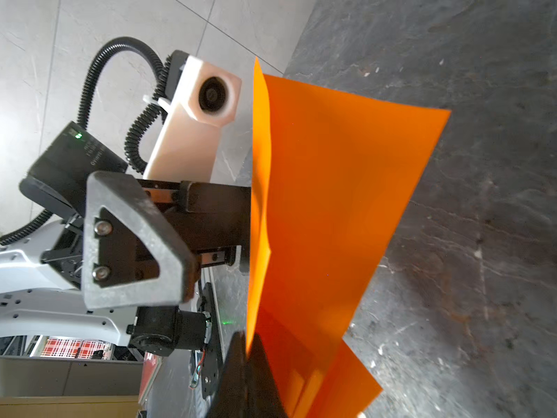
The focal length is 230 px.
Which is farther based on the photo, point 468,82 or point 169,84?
point 468,82

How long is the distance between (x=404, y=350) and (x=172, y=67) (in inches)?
9.43

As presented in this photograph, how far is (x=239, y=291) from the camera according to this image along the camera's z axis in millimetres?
402

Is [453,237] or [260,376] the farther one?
[453,237]

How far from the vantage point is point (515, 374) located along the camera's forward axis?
0.460ft

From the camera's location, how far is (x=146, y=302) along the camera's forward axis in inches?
3.59

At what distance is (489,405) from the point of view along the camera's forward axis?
14.4 cm

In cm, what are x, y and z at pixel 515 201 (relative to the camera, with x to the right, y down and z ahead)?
(14.0, -0.4, 16.1)

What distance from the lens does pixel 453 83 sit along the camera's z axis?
0.691ft

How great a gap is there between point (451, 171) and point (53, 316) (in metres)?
0.49

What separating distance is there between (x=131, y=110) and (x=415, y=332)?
618 millimetres

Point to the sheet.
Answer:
(332, 199)

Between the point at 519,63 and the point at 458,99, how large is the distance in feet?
0.11

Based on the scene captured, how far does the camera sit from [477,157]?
0.18m

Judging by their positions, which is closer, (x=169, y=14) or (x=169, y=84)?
(x=169, y=84)

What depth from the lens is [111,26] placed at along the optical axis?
1.401 feet

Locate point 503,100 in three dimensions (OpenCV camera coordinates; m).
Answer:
(0.150, -0.068, 0.180)

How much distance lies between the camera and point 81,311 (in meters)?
0.31
